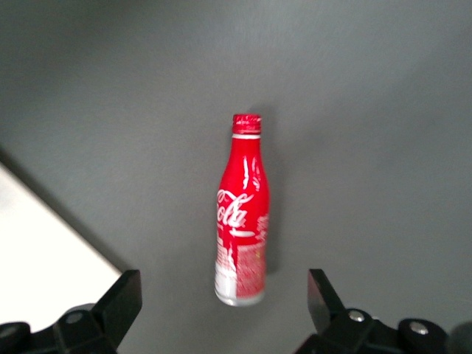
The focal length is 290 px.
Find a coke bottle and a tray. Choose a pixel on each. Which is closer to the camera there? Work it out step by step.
Coke bottle: at (241, 214), depth ≈ 24.5 cm
Tray: at (44, 251), depth ≈ 30.6 cm
Compare the depths: 24.5 < 30.6
Answer: coke bottle
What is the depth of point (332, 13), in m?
0.27
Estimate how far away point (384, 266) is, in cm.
31.8
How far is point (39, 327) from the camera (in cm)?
31.9
